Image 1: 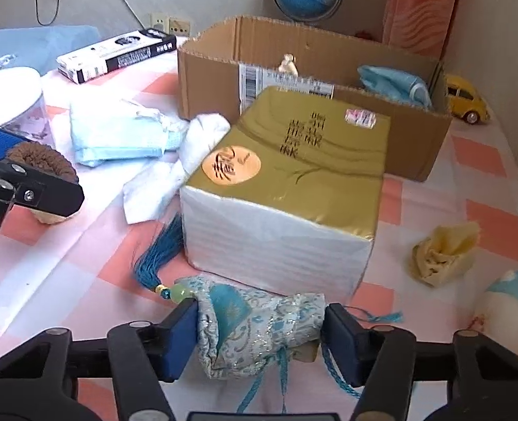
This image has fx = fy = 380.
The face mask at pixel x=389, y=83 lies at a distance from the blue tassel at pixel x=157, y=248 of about 24 cm.
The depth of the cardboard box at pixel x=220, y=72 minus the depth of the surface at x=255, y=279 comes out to 9 cm.
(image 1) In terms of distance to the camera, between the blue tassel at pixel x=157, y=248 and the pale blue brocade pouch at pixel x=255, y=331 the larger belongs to the blue tassel.
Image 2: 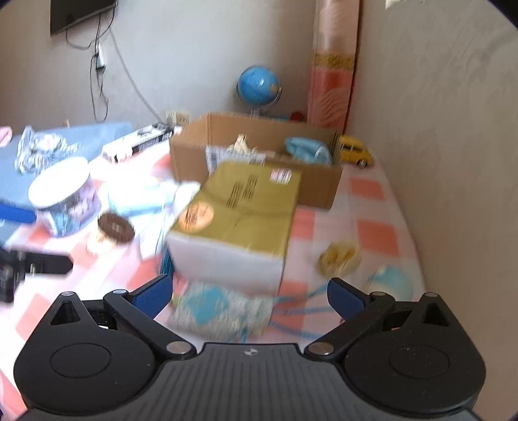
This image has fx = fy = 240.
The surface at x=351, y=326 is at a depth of 7 cm.
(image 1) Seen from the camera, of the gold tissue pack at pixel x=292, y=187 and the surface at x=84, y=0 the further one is the surface at x=84, y=0.
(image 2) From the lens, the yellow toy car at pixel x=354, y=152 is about 40 cm away.
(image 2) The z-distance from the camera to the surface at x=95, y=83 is 120 cm.
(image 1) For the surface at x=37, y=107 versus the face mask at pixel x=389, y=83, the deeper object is the face mask at pixel x=389, y=83.
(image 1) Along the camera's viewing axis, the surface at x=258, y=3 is 120 cm out.
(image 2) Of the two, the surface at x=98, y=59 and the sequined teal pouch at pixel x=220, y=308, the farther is the surface at x=98, y=59.
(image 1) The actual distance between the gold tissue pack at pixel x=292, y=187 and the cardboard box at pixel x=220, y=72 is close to 15 cm.
